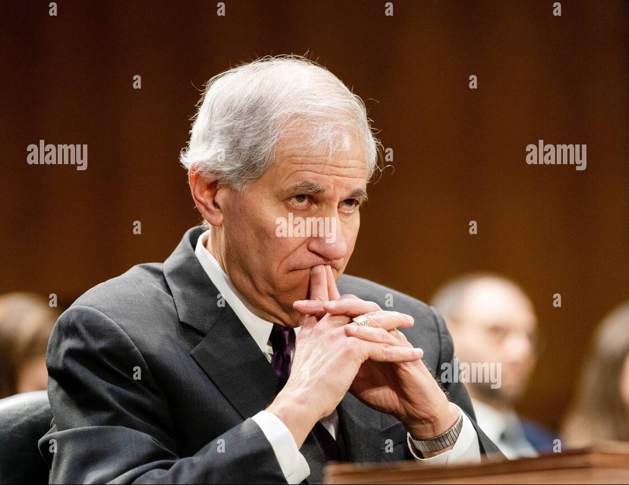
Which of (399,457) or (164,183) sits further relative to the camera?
(164,183)

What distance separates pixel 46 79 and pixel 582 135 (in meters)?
2.72

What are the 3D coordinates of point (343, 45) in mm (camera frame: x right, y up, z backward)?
(142, 982, -4172)

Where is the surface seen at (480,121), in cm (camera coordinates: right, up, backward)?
(88, 64, -444)

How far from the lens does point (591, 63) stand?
438 cm

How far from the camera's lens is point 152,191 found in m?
4.07

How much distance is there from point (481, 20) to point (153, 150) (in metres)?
1.79

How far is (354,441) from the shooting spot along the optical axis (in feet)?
6.75

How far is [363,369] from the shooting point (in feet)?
6.64

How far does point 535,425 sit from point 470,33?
1996 millimetres

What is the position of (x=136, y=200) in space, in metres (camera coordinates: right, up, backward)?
(-0.86, 0.20, -4.03)

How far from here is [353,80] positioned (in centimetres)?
424

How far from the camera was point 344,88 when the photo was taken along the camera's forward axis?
7.06 ft

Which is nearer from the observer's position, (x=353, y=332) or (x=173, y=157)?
(x=353, y=332)

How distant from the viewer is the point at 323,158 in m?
2.02

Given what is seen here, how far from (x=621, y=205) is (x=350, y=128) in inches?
116

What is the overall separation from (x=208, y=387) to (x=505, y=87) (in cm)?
300

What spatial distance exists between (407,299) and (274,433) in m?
0.94

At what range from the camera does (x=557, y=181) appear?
180 inches

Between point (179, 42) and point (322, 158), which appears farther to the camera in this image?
point (179, 42)

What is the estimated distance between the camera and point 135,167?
13.2ft
